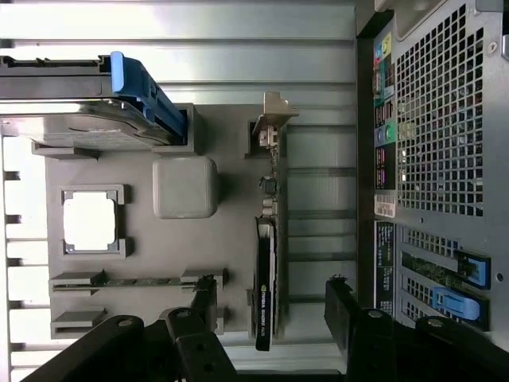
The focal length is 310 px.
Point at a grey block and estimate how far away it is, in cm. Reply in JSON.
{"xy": [184, 187], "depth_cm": 14.4}
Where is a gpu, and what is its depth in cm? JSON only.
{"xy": [264, 267], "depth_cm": 21.2}
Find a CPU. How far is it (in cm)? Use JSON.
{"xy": [90, 222], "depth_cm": 26.7}
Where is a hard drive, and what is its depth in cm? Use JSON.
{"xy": [80, 104], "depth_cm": 13.6}
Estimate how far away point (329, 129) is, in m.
0.29
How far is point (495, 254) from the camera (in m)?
0.14
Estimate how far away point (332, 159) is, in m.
0.29
